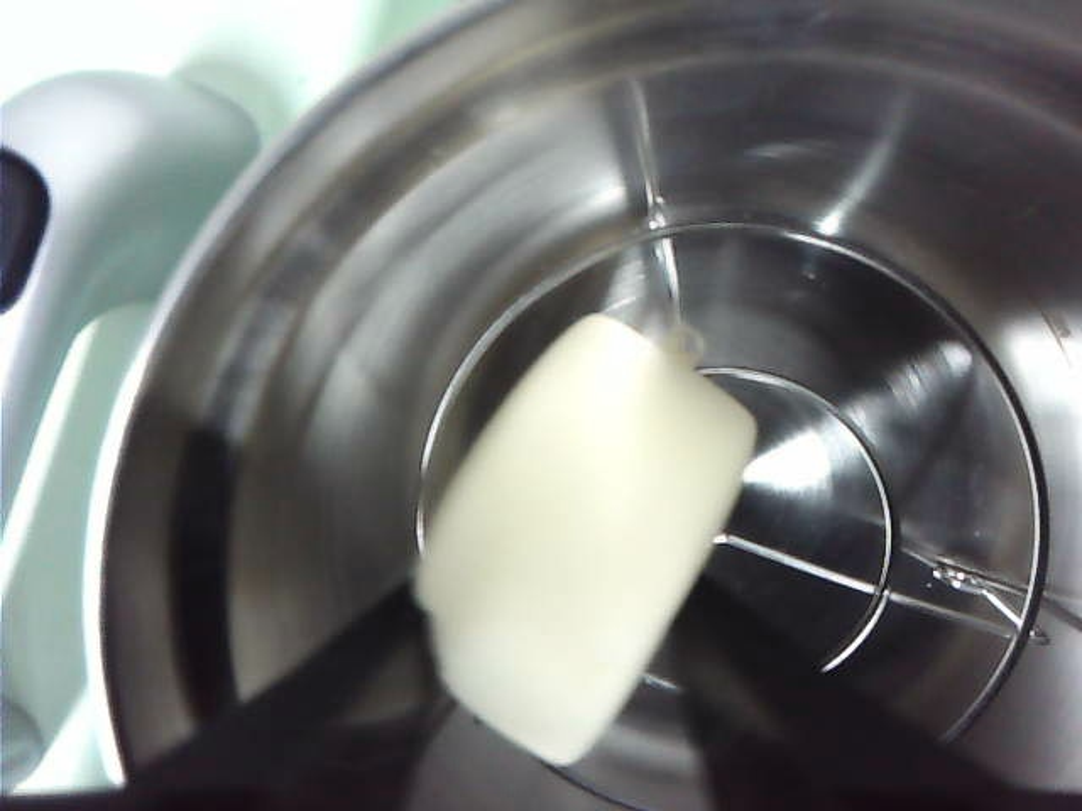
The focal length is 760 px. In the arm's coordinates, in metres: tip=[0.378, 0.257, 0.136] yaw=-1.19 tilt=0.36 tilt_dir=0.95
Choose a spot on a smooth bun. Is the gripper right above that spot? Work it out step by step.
Smooth bun: pixel (584, 533)
Spot straight below the gripper: (560, 586)
Offset right in the image ≈ 0.007 m
Offset up in the image ≈ 0.014 m
Image right, in the arm's axes = (cos(yaw), sin(yaw)) = (cos(-1.19), sin(-1.19)) = (0.372, -0.928)
Image up, in the arm's axes = (-sin(yaw), cos(yaw)) = (0.928, 0.372)
Move = offset right · image right + offset up · image up = 0.007 · (0.372, -0.928) + 0.014 · (0.928, 0.372) = (0.016, -0.001) m
Target = tip + move = (0.378, 0.257) + (0.016, -0.001) = (0.394, 0.256) m
Length of the move = √(0.016² + (-0.001)²) = 0.016 m
Lined up (within 0.02 m)? 0.016 < 0.02, so yes
